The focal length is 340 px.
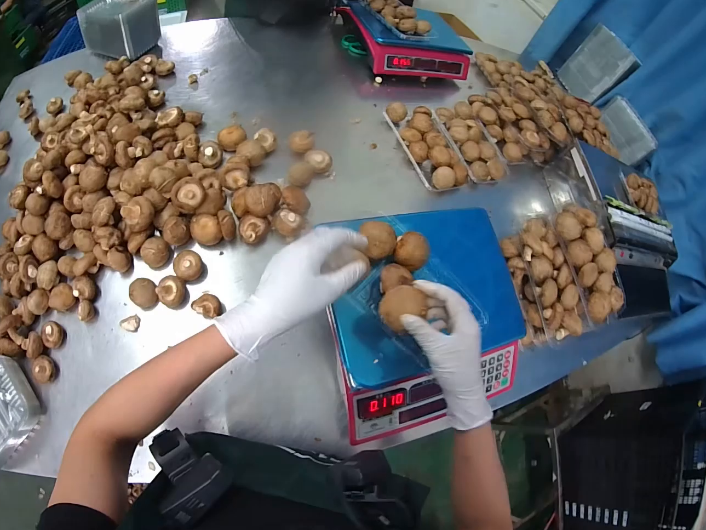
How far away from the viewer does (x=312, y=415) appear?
0.460m

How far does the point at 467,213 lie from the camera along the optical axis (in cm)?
51.4

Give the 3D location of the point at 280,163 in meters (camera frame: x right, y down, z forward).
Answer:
(-0.132, -0.189, 0.596)

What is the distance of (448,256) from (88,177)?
0.563m

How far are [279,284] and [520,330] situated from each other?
0.380m

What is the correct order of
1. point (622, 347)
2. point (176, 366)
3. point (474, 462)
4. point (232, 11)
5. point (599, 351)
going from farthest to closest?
1. point (622, 347)
2. point (232, 11)
3. point (599, 351)
4. point (474, 462)
5. point (176, 366)

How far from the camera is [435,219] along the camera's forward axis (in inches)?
19.36

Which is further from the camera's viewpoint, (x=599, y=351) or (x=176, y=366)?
(x=599, y=351)

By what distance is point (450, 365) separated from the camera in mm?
328

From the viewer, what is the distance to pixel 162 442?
22.5 centimetres

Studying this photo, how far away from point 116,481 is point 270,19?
977 mm

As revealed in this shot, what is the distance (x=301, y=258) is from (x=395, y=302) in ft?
0.360

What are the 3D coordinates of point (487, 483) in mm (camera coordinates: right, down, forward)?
(160, 242, 299)

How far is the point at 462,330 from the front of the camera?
33.6 cm

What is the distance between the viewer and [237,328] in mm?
284

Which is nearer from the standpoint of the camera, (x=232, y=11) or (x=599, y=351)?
(x=599, y=351)

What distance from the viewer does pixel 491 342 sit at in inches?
17.78

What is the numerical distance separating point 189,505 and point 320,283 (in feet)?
0.747

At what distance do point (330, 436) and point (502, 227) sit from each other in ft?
1.680

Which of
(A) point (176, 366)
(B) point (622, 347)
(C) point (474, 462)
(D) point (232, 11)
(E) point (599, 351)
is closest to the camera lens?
(A) point (176, 366)

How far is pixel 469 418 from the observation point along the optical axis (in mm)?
319

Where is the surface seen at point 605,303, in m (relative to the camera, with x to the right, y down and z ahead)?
(0.447, 0.060, 0.464)
